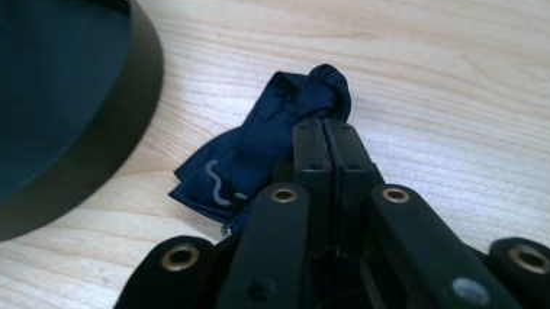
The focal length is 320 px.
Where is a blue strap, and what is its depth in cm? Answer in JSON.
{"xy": [224, 174], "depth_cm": 9.9}
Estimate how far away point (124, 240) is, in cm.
13.0
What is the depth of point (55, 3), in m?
0.187
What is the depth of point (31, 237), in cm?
13.3
